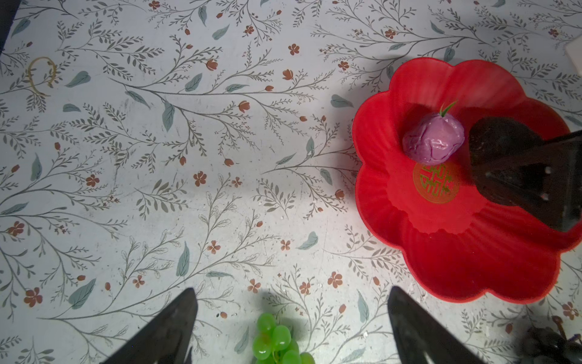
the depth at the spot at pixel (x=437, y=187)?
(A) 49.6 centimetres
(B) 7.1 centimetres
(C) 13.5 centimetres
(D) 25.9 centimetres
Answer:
(D)
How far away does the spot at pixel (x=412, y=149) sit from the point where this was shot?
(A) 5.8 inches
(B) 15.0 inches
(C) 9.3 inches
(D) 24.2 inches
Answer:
(C)
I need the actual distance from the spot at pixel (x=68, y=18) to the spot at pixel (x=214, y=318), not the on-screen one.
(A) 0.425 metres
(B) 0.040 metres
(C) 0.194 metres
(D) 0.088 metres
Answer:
(A)
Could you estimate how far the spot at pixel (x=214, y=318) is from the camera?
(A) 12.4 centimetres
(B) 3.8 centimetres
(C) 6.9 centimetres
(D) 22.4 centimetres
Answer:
(D)
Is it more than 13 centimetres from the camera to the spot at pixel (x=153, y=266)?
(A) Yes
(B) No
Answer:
(A)
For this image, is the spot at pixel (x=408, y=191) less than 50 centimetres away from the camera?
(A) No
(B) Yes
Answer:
(B)
